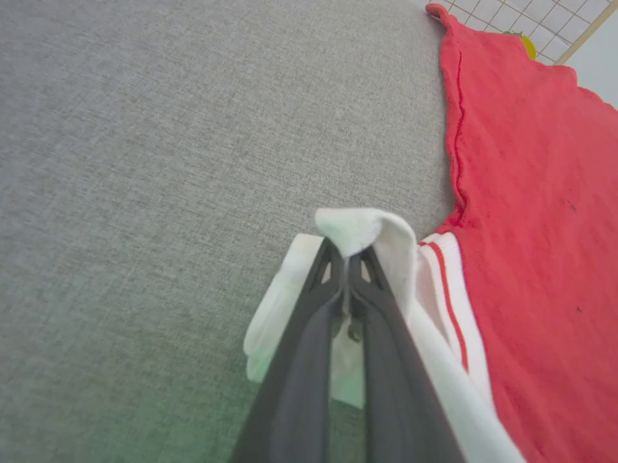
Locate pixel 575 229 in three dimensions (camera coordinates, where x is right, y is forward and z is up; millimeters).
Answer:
(150, 162, 1)

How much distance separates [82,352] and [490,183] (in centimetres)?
18.9

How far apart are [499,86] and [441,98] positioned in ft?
0.223

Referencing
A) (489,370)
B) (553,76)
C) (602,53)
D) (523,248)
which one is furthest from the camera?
(602,53)

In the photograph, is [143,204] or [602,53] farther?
[602,53]

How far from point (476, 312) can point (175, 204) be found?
125 mm

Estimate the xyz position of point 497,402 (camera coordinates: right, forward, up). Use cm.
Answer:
(7.0, 11.1, -6.4)

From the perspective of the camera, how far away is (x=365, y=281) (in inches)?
3.14

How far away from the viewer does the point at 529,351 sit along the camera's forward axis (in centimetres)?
12.2

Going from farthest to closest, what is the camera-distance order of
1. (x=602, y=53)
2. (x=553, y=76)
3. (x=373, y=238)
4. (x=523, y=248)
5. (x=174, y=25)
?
(x=602, y=53), (x=553, y=76), (x=174, y=25), (x=523, y=248), (x=373, y=238)

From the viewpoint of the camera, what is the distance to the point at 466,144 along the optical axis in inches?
6.75

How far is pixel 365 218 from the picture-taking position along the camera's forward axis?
0.294 ft

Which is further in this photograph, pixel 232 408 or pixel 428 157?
pixel 428 157

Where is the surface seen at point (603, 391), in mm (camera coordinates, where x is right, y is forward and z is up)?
(127, 123, -70)

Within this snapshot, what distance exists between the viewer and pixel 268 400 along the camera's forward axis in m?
0.057

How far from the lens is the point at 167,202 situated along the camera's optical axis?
0.399ft

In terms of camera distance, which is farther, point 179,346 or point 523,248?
point 523,248

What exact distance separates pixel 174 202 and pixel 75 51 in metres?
0.095

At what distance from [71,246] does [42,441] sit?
5.7 centimetres

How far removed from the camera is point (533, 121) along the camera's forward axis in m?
0.208

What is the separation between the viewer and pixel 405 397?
56mm

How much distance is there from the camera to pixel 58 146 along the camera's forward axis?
121mm

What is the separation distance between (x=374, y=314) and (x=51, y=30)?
195mm
